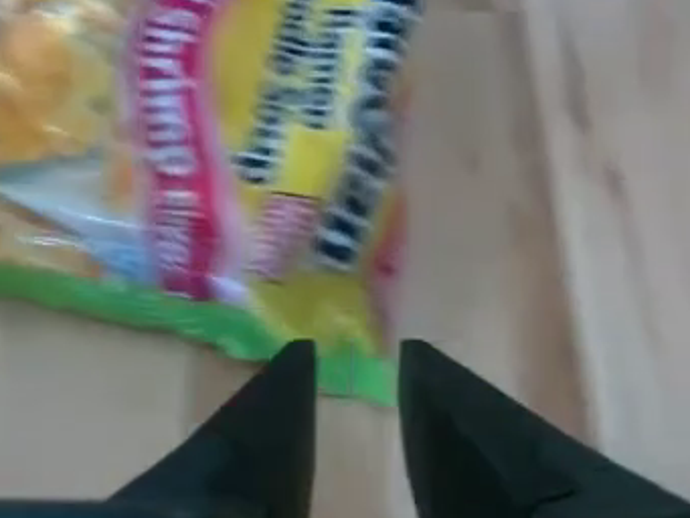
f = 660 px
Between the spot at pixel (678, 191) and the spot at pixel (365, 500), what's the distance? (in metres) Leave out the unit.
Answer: 0.115
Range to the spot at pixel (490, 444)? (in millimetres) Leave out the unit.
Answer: 71
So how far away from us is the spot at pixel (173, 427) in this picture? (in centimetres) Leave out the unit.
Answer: 13.5
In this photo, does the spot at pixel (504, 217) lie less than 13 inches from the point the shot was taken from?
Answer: Yes.
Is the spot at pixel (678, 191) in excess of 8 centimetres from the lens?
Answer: Yes.
